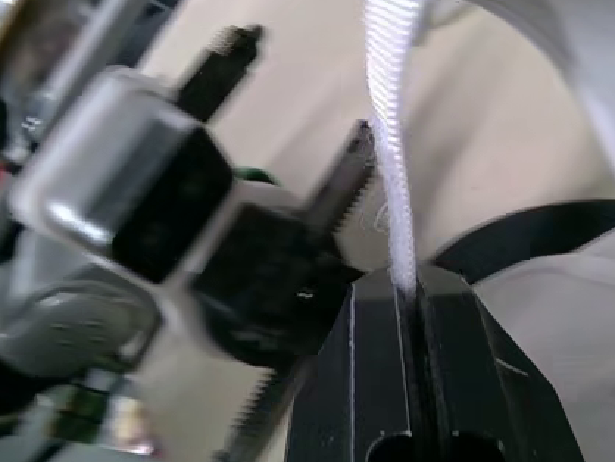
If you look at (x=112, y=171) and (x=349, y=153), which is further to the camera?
(x=349, y=153)

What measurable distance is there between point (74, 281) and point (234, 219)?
100mm

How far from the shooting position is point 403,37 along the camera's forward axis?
2.94 inches

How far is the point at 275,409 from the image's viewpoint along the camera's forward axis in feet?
0.630

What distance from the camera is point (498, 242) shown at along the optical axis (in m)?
0.183

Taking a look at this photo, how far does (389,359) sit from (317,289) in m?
0.108

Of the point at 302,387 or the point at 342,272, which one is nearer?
the point at 302,387

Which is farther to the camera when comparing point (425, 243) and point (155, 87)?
point (425, 243)

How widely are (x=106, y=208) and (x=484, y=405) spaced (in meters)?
0.112

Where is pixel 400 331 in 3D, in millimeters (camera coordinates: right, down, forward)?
(12, 13, 73)

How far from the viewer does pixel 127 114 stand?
149 millimetres

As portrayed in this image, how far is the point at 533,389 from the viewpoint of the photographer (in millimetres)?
64

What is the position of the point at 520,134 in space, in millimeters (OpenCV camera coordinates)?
(78, -35, 203)

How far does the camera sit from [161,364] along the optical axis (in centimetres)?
33.6

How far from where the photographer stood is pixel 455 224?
209 mm

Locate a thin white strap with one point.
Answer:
[395, 105]

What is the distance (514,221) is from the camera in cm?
18.1

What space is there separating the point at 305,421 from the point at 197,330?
125 millimetres
